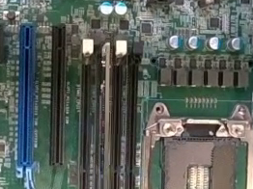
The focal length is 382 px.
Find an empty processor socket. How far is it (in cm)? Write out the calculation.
Location: (205, 175)
Opposite edges: (164, 181), (235, 181)
Span in the image = 235 − 164 = 71 px
Actual span ≈ 4.8 cm
Depth = focal length × actual span ÷ span in the image = 382 × 4.8 ÷ 71 = 25.8 cm
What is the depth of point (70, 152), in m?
0.25
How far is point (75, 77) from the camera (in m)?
0.25
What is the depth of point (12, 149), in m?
0.25
